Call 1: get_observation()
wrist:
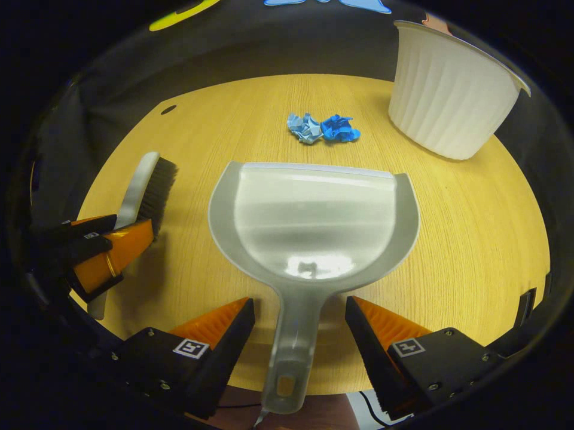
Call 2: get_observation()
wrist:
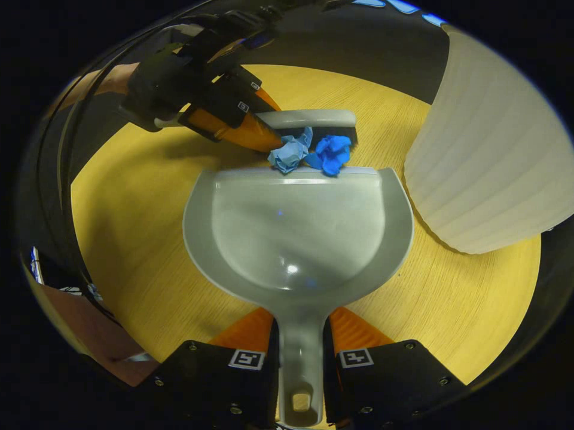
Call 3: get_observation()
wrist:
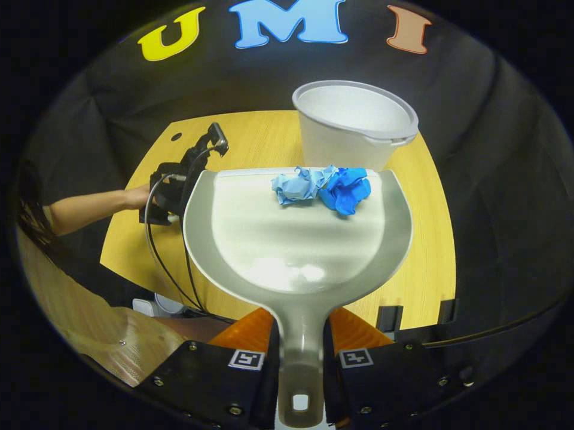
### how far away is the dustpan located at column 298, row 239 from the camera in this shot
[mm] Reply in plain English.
The dustpan located at column 298, row 239 sits about 171 mm away.

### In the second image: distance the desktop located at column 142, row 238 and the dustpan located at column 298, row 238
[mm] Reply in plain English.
About 215 mm.

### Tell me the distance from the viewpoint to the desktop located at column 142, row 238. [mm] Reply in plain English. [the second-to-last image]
Somewhere near 209 mm.

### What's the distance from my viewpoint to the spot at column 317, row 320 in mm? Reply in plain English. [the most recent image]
Estimated at 105 mm.

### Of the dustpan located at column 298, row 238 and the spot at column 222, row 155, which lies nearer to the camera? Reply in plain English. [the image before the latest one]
The dustpan located at column 298, row 238, I think.

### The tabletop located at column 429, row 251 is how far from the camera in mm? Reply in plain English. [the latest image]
That's 334 mm.

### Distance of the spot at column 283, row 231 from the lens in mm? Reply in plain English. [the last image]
I'd say 175 mm.

